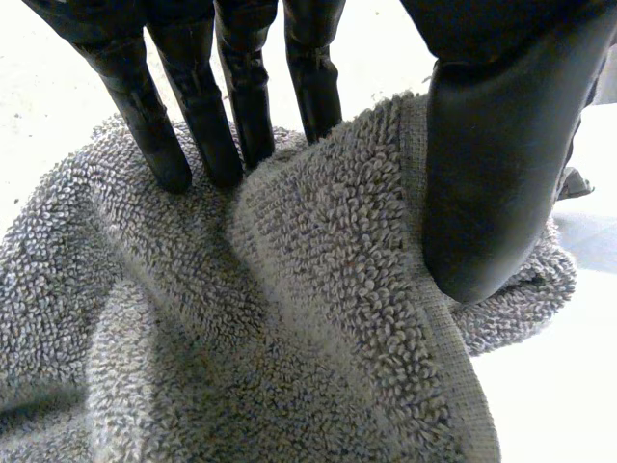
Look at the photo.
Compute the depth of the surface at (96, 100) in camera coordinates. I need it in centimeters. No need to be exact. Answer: Close to 56 cm.
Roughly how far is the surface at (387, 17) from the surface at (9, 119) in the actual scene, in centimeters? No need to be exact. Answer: I get 65 cm.
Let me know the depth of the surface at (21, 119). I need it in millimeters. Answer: Maybe 534 mm.
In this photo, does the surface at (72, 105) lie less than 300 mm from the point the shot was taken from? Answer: No
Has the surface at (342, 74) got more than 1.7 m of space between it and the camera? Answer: No
